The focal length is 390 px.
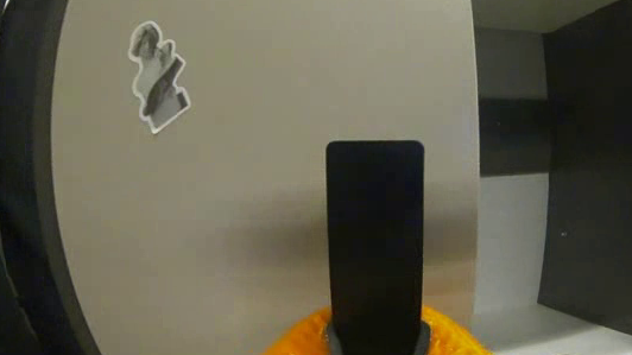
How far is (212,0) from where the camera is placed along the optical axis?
17.3cm

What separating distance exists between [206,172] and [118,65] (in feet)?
0.275

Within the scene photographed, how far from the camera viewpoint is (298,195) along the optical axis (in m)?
0.181

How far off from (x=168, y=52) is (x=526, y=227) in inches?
19.23

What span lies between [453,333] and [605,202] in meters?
0.344

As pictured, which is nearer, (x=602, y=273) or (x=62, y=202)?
(x=62, y=202)

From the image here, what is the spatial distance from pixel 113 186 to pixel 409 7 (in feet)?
0.615

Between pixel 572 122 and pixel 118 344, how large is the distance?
51.8 centimetres

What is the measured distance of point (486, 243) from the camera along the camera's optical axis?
0.470 m

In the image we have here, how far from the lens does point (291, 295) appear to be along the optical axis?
0.187 m

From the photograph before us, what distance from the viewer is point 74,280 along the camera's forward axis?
195 mm

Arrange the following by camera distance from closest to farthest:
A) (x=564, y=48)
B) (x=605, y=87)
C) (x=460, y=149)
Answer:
(x=460, y=149), (x=605, y=87), (x=564, y=48)

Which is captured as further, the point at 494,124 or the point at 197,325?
the point at 494,124

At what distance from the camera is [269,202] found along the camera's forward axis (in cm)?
18.2

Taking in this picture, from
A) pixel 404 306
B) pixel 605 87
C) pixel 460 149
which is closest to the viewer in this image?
pixel 404 306

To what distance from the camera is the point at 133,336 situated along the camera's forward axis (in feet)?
0.647

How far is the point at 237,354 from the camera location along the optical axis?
19.4 centimetres

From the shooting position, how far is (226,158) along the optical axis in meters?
0.181

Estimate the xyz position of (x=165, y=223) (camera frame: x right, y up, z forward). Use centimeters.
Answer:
(-7.9, -2.8, 18.7)

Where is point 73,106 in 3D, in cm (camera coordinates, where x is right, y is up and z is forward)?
(-14.2, 4.0, 18.3)

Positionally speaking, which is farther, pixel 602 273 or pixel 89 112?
pixel 602 273

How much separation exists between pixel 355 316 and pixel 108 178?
150mm

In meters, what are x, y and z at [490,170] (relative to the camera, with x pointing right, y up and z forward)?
(0.225, 0.007, 0.456)
